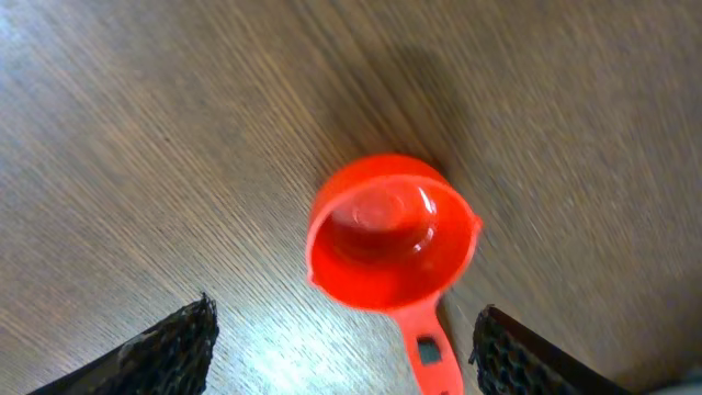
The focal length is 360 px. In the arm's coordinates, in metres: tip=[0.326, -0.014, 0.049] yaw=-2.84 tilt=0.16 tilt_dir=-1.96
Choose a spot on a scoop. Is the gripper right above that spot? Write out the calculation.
Scoop: pixel (393, 230)
Spot straight below the gripper: (336, 238)
Error right in the picture ≈ 0.024 m
Error up in the picture ≈ 0.002 m
Picture right, in the arm's axes = (cos(yaw), sin(yaw)) = (cos(-2.84), sin(-2.84)) = (-0.955, -0.297)
Picture up, in the arm's axes = (-sin(yaw), cos(yaw)) = (0.297, -0.955)
Move = error right × picture right + error up × picture up = 0.024 × (-0.955, -0.297) + 0.002 × (0.297, -0.955) = (-0.022, -0.009) m
Goal = tip + move = (0.326, -0.014) + (-0.022, -0.009) = (0.304, -0.023) m
Length of the move = √((-0.022)² + (-0.009)²) = 0.024 m
Lined up (within 0.02 m)? 0.024 ≥ 0.02, so no
